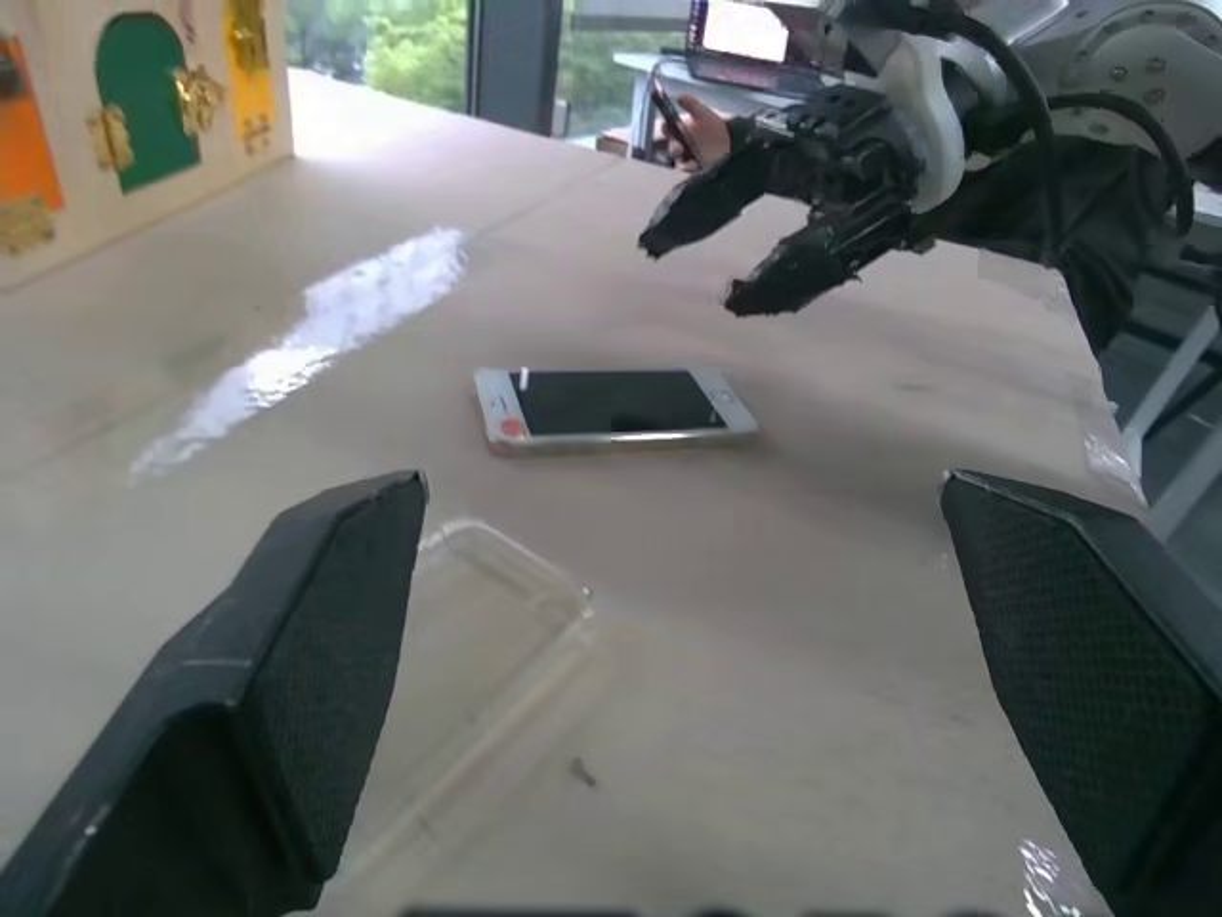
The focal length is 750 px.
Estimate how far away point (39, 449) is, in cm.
25.4
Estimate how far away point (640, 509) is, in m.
0.273
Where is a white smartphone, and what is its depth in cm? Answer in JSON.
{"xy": [537, 409], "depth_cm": 30.9}
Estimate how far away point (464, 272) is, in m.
0.410
